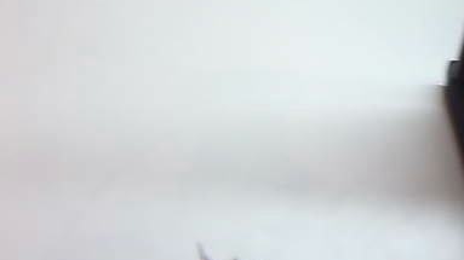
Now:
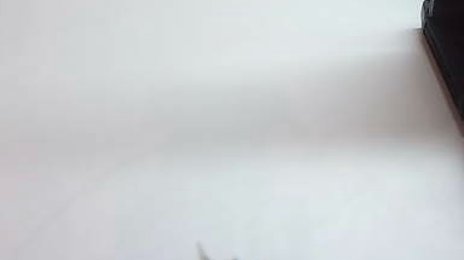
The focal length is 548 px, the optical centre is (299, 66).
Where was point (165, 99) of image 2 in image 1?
[198, 137]
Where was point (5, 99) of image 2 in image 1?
[54, 122]
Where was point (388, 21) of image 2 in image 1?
[413, 74]
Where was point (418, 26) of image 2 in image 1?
[442, 83]
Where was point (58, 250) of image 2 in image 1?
out of view
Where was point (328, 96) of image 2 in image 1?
[349, 149]
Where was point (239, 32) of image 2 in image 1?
[271, 72]
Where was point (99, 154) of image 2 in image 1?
[135, 186]
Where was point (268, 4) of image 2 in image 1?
[301, 45]
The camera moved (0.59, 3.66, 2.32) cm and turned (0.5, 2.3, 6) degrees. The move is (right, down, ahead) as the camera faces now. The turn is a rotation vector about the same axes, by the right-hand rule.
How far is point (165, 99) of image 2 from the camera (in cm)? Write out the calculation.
Same point in image 1: (198, 137)
Lens distortion: small
Without the rotation = (198, 137) rotated by (-0.5, -2.3, -6) degrees = (183, 154)
Parallax in y = 154 - 99 = 55 px
Pixels from centre = 154 - 66 = 88 px
Depth = (focal length × move down - pixels from centre × move ahead) / parallax = (548 × 3.66 - 88 × 2.32) / 55 = (2005.68 - 204.16) / 55 = 1801.52 / 55 = 32.8 cm
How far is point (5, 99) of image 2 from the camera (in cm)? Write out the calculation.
Same point in image 1: (54, 122)
Lens distortion: small
Without the rotation = (54, 122) rotated by (-0.5, -2.3, -6) degrees = (35, 155)
Parallax in y = 155 - 99 = 56 px
Pixels from centre = 155 - 66 = 89 px
Depth = (focal length × move down - pixels from centre × move ahead) / parallax = (548 × 3.66 - 89 × 2.32) / 56 = (2005.68 - 206.48) / 56 = 1799.2 / 56 = 32.1 cm
